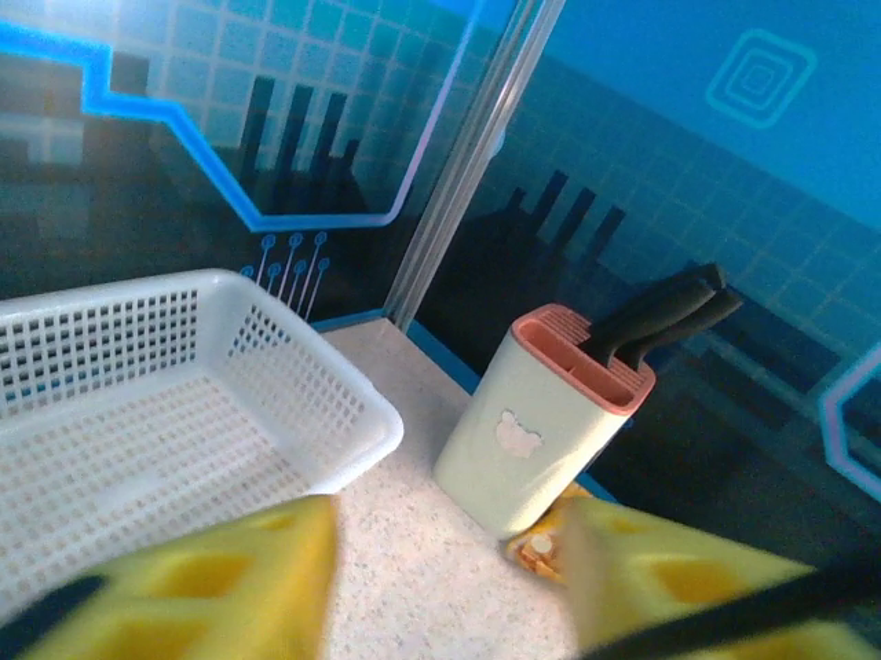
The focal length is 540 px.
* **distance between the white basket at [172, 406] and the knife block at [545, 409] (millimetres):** 348
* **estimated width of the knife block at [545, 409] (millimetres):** 121
